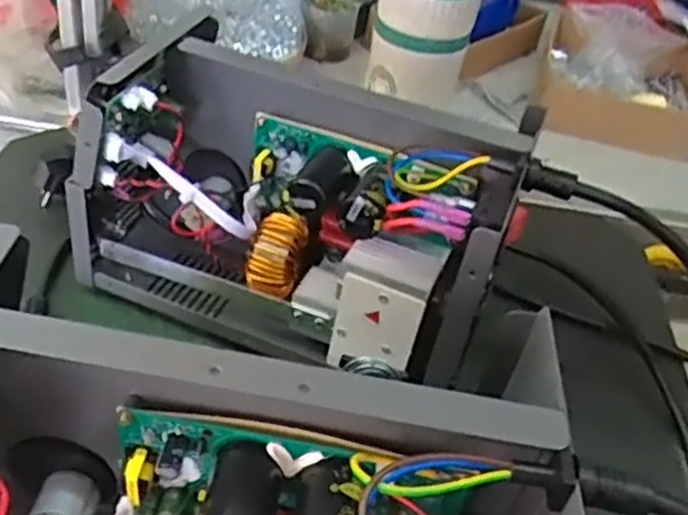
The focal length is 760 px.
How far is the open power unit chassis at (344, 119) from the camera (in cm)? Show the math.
Opposite edges: (76, 130), (502, 248)
True span ≈ 30.6 cm
Apparent span = √((502 − 76)² + (248 − 130)²) = 442 px
Depth = focal length × true span ÷ apparent span = 760 × 30.6 ÷ 442 = 52.6 cm
